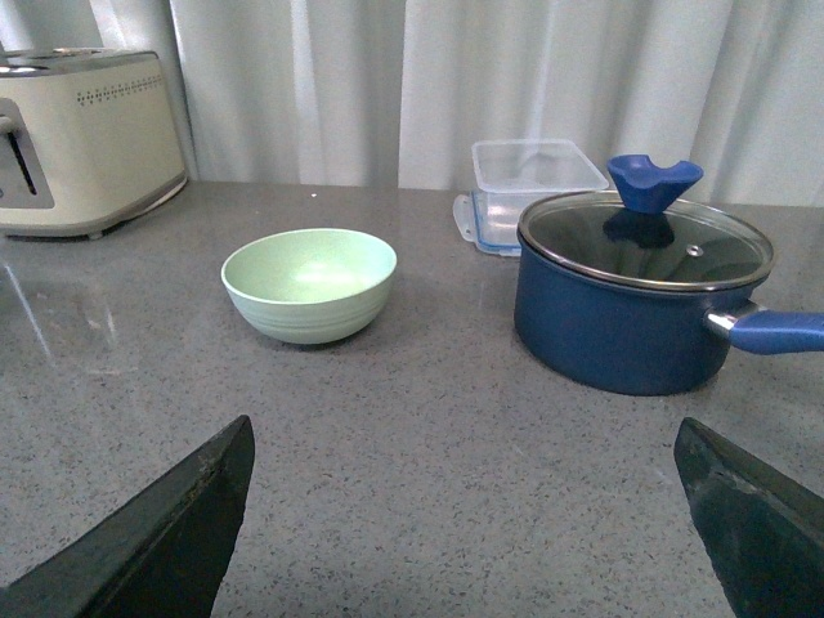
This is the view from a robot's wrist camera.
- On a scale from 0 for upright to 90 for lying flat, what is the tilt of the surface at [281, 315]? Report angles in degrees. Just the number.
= 12
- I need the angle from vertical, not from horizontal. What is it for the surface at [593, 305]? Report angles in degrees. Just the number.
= 7
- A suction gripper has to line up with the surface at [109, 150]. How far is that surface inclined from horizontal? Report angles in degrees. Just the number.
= 88
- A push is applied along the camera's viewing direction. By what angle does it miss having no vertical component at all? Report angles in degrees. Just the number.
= 30
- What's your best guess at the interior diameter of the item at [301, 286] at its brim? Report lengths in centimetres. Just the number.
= 12.4
